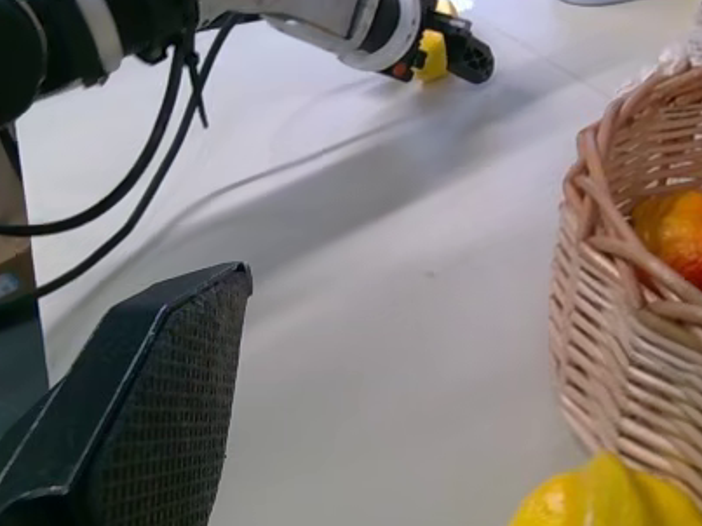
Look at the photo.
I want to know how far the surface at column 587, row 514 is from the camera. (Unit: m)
0.186 metres.
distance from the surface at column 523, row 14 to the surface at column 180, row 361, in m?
0.635 metres.
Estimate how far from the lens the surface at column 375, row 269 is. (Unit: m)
0.347 metres.
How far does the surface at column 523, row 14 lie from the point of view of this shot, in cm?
63.3 centimetres.
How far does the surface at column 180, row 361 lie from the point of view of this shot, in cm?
7.7 centimetres.
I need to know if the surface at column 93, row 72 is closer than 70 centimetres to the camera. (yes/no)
Yes.
